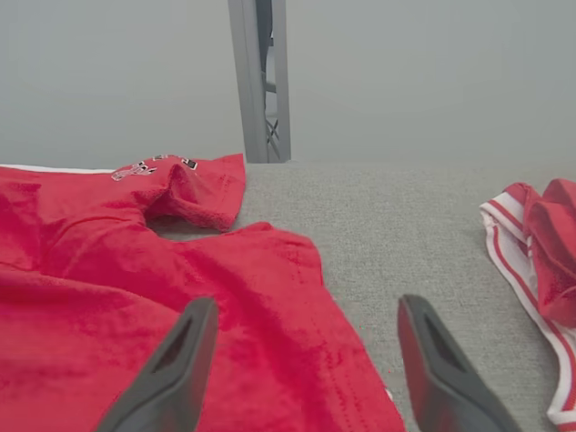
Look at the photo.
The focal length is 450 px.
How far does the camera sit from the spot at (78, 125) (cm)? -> Approx. 68.9 cm
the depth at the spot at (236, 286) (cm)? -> Approx. 20.5 cm
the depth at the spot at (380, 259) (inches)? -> Approx. 10.1 in
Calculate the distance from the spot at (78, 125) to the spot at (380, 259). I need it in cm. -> Approx. 58.3 cm
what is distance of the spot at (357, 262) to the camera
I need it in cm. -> Approx. 25.5 cm
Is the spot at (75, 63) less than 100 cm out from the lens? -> Yes
